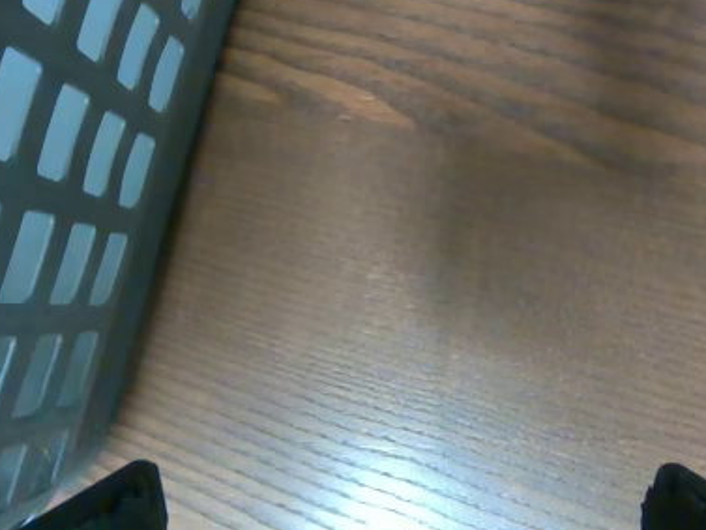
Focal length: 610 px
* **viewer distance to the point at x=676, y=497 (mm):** 81
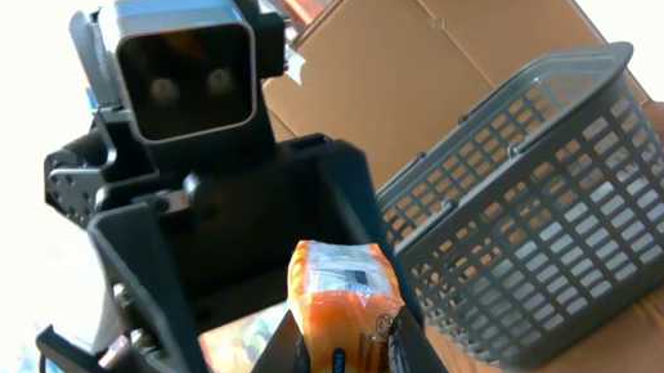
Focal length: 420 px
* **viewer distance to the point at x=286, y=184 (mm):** 172
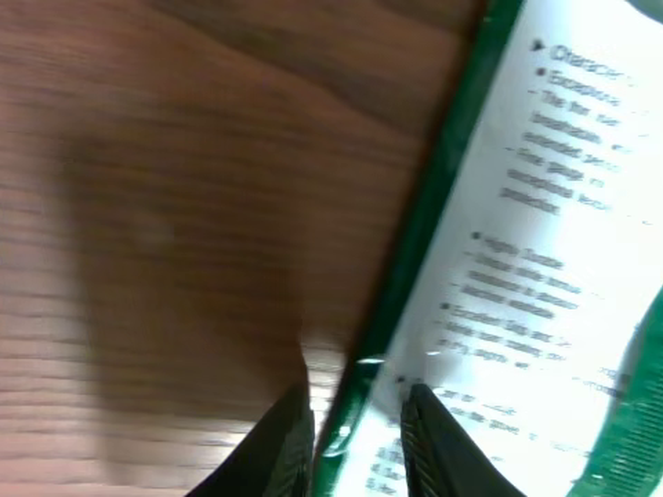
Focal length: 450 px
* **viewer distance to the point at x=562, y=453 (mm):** 102
